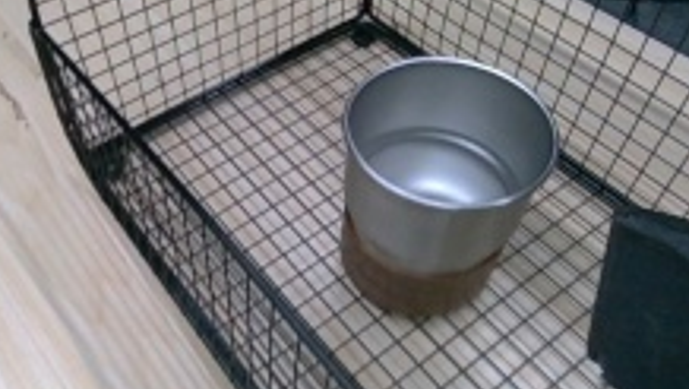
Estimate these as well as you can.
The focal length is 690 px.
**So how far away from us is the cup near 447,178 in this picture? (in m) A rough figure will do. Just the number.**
0.31

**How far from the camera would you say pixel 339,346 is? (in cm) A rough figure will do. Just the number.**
30

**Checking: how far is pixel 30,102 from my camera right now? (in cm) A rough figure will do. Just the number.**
39

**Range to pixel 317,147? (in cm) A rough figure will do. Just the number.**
38

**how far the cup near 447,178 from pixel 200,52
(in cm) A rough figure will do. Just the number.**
19

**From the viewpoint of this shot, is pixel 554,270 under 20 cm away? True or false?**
False.

